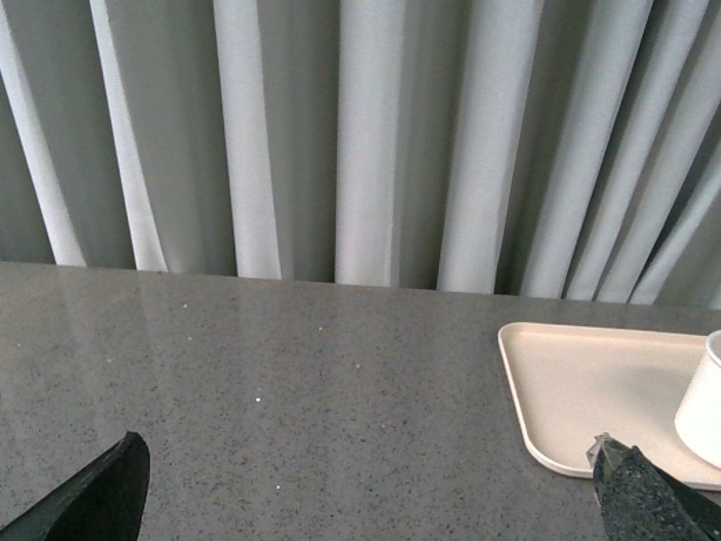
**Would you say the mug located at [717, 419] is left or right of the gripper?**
right

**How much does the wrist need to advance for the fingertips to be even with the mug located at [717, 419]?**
24.0cm

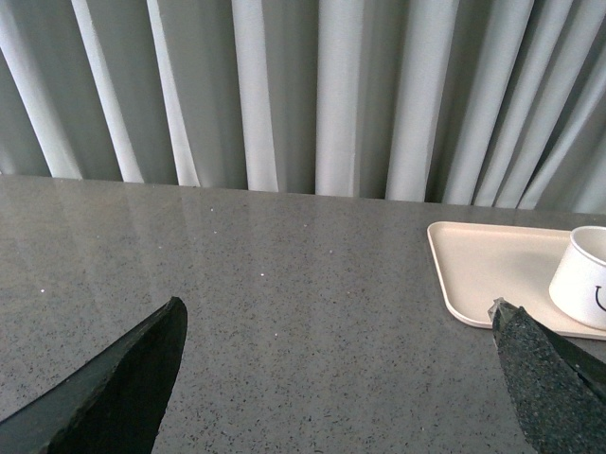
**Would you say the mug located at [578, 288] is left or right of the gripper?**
right

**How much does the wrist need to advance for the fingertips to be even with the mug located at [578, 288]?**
24.0cm

